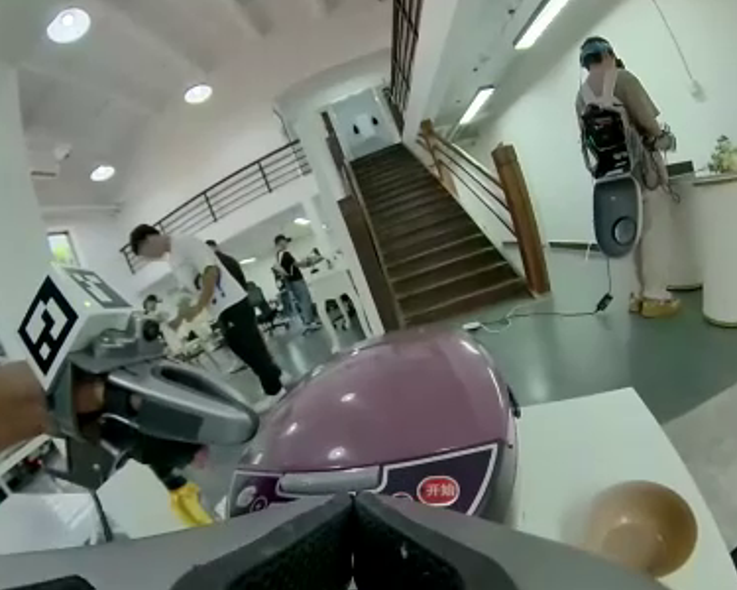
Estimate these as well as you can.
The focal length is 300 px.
Next, the distance between the spot at (447, 506) and the spot at (545, 130).
A: 1557 cm
B: 1027 cm
C: 678 cm
D: 447 cm
D

What's the range from the camera to the spot at (545, 130)?
A: 164 cm
B: 334 cm
B

Is the spot at (236, 227) at less than 300 cm from the camera?
A: No
B: Yes
A

